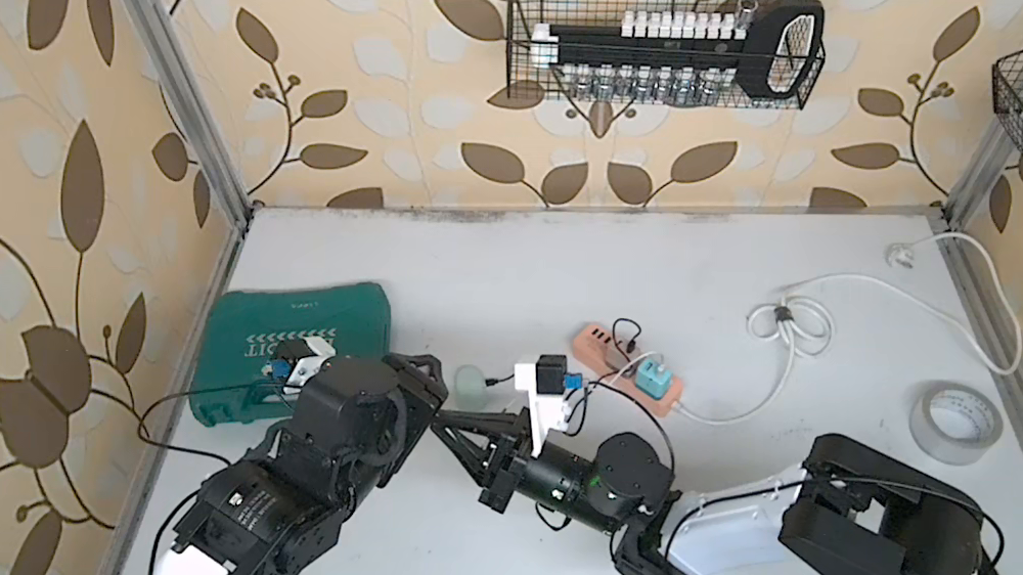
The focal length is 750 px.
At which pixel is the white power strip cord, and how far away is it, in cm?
(791, 325), 103.4 cm
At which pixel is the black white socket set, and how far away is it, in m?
(767, 47), 0.848 m
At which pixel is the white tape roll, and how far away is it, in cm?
(955, 424), 97.4 cm
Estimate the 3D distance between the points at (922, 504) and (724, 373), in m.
0.51
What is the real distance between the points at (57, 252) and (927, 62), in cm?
113.9
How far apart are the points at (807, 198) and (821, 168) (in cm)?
7.0
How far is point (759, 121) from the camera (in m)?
1.13
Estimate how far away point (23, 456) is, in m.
0.77
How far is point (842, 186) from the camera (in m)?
1.22
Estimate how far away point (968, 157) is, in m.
1.17
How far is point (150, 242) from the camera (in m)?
1.03
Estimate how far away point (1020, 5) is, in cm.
98.3
